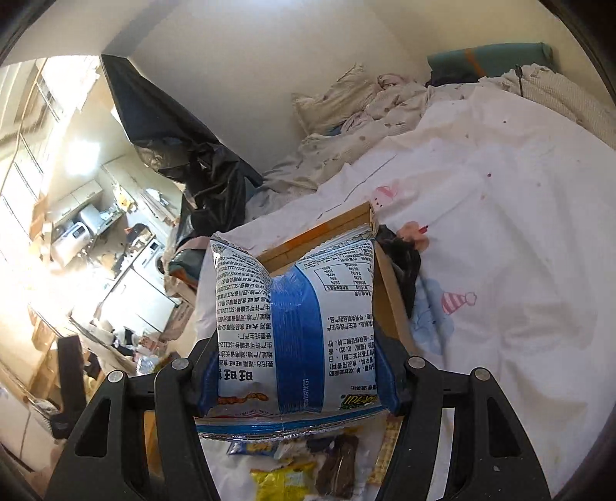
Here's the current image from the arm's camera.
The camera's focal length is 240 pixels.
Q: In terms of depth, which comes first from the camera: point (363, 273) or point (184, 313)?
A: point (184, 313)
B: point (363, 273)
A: B
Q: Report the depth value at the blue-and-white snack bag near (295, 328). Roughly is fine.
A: 0.1 m
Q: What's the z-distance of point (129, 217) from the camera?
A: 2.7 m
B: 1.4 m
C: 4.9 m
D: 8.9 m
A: A
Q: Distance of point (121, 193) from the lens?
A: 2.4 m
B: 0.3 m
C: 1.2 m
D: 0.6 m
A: A
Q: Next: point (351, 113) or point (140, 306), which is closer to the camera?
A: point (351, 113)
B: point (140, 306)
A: A
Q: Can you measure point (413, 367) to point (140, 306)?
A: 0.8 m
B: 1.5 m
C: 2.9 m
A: C
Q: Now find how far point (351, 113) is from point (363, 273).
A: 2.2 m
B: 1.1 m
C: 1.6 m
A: C
